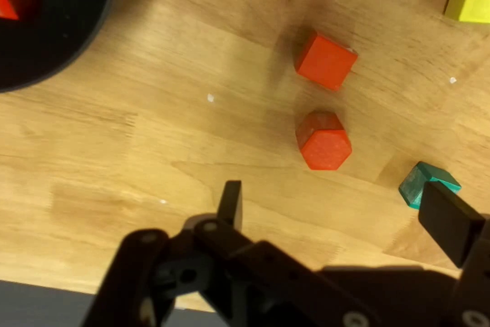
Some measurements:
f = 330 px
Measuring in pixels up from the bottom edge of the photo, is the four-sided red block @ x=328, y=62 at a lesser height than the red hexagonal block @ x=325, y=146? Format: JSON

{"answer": "no"}

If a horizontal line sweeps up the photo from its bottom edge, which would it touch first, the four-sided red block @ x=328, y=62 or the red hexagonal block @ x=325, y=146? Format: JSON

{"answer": "the red hexagonal block"}

